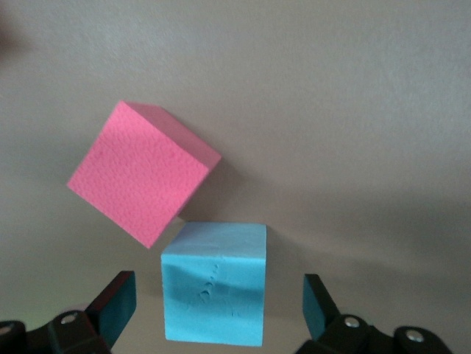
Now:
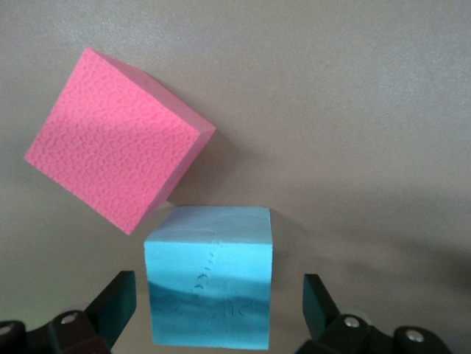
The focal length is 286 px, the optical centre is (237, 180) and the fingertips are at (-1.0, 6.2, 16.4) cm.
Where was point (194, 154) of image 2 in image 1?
[203, 181]
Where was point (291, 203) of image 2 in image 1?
[285, 220]
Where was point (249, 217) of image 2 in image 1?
[248, 233]
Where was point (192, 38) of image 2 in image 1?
[203, 81]
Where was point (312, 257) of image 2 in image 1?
[303, 268]
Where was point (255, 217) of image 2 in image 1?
[253, 233]
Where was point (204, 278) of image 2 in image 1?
[209, 285]
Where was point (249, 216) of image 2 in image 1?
[248, 233]
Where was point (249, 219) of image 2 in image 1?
[248, 235]
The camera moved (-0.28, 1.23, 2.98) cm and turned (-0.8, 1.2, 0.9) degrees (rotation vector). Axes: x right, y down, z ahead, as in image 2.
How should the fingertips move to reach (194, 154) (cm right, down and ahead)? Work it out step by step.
Match in image 1: (203, 181)
Lens distortion: small
Corrected for the turn = (203, 181) rotated by (0.8, -1.2, -0.9) degrees = (197, 178)
Parallax in y = 178 - 154 = 24 px
Pixels from centre = 178 - 180 = -2 px
Depth = (focal length · move down - pixels from centre · move ahead) / parallax = (286 · 1.23 - (-2) · 2.98) / 24 = (351.78 - (-5.96)) / 24 = 357.74 / 24 = 14.9 cm
Right of the camera = (x - centre x) · depth / focal length = (194 - 237) · 14.9 / 286 = -2.2 cm
Down from the camera = (y - centre y) · depth / focal length = (154 - 180) · 14.9 / 286 = -1.4 cm
Offset = (right, down, depth) - fingertips = (-2.2, -1.4, 14.9) - (-1.0, 6.2, 16.4) = (-1.2, -7.6, -1.5) cm
Would the fingertips close on that exact spot? no
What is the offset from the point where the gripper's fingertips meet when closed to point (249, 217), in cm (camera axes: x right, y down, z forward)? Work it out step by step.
Match in image 1: (248, 233)
Lens distortion: small
Corrected for the turn = (248, 233) rotated by (0.8, -1.2, -0.9) degrees = (243, 229)
Parallax in y = 229 - 217 = 12 px
Pixels from centre = 229 - 180 = 49 px
Depth = (focal length · move down - pixels from centre · move ahead) / parallax = (286 · 1.23 - 49 · 2.98) / 12 = (351.78 - 146.02) / 12 = 205.76 / 12 = 17.1 cm
Right of the camera = (x - centre x) · depth / focal length = (249 - 237) · 17.1 / 286 = 0.7 cm
Down from the camera = (y - centre y) · depth / focal length = (217 - 180) · 17.1 / 286 = 2.2 cm
Offset = (right, down, depth) - fingertips = (0.7, 2.2, 17.1) - (-1.0, 6.2, 16.4) = (1.7, -4.0, 0.7) cm
Would the fingertips close on that exact spot? no
